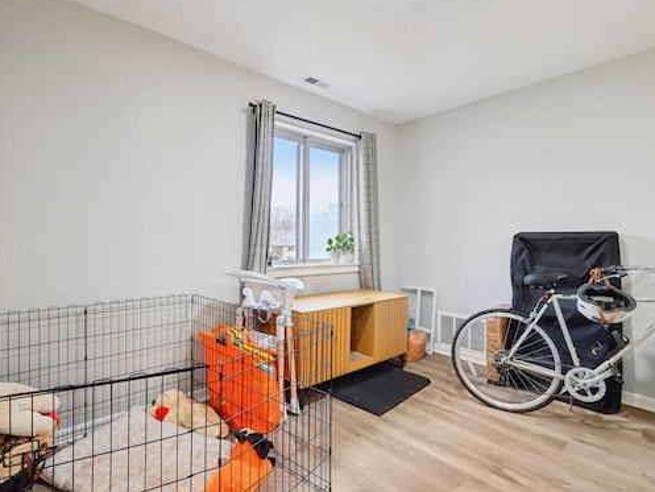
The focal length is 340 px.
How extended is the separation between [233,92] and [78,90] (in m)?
1.05

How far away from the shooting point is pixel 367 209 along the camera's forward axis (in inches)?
136

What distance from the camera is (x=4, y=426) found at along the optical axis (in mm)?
1402

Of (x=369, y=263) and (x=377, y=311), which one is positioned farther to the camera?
(x=369, y=263)

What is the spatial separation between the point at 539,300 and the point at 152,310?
2.82 meters

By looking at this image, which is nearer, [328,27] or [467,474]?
[467,474]

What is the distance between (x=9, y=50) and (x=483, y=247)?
3747 millimetres

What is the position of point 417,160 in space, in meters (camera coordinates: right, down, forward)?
(0.99, -0.97, 3.90)

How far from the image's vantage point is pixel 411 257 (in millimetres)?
3954

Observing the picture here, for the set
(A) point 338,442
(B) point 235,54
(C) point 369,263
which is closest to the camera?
(A) point 338,442

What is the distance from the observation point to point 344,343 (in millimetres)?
2660

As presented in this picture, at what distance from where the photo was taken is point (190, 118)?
7.85ft

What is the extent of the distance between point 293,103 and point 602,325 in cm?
286

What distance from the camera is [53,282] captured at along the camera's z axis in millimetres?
1866

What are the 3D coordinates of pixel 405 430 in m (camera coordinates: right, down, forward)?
(0.48, 1.15, 2.18)

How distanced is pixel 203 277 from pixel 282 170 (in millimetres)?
1304

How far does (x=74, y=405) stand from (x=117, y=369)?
27 cm

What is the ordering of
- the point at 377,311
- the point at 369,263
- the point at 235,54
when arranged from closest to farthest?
the point at 235,54 → the point at 377,311 → the point at 369,263

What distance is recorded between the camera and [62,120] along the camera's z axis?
1880 millimetres

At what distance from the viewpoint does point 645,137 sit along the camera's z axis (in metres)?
2.57

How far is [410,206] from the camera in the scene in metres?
3.95

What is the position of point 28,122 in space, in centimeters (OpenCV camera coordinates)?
(-165, -68, 178)

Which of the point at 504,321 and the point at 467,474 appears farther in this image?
the point at 504,321
